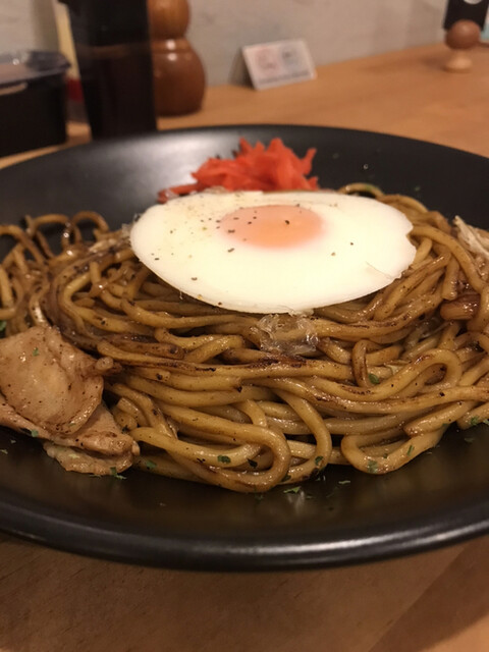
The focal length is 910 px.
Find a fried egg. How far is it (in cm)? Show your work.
Position in the image: (273, 248)
Opposite edges: (132, 246), (414, 250)
Apparent size = √((414 - 132)² + (250 - 246)²) = 282 px
Actual size ≈ 10.1 cm
Depth = focal length × actual size / apparent size = 910 × 10.1 / 282 = 32.6 cm
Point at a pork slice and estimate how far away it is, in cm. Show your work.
Position in the image: (100, 436)
Opposite edges: (50, 436), (136, 442)
Apparent size = √((136 - 50)² + (442 - 436)²) = 86 px
Actual size ≈ 2.7 cm
Depth = focal length × actual size / apparent size = 910 × 2.7 / 86 = 28.6 cm
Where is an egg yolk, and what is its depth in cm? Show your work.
Position in the image: (272, 225)
Opposite edges: (220, 225), (322, 226)
Apparent size = √((322 - 220)² + (226 - 225)²) = 102 px
Actual size ≈ 3.8 cm
Depth = focal length × actual size / apparent size = 910 × 3.8 / 102 = 33.9 cm
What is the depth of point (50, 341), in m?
0.316
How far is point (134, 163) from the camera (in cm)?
42.7
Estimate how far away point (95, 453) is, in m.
0.291
